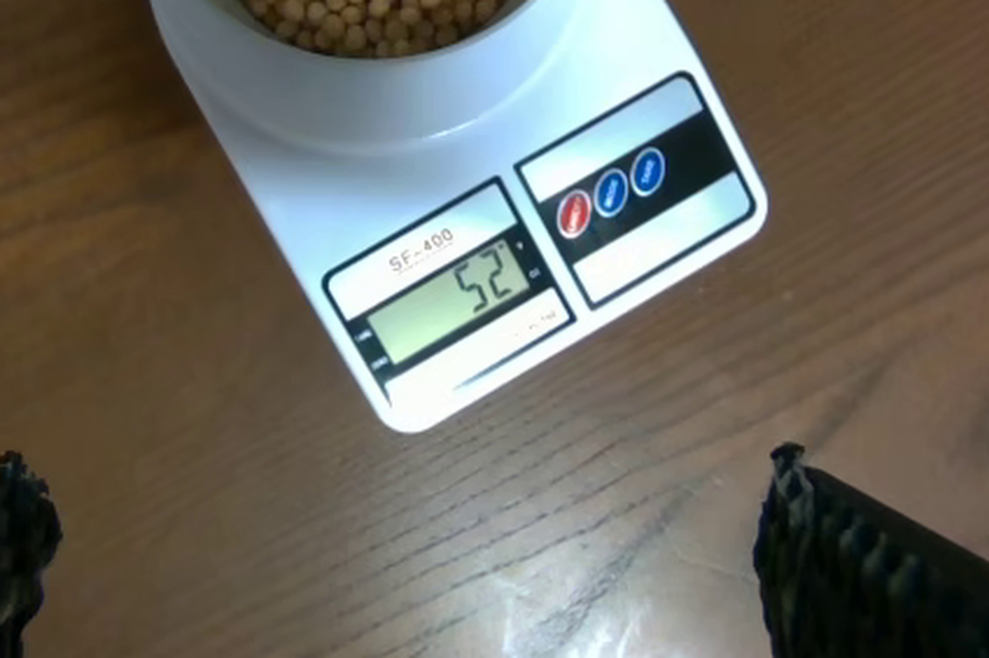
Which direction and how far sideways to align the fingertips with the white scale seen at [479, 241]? Right: 0.024 metres.
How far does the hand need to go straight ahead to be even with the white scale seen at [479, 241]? 0.153 metres.
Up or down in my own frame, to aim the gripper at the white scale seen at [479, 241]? Down.
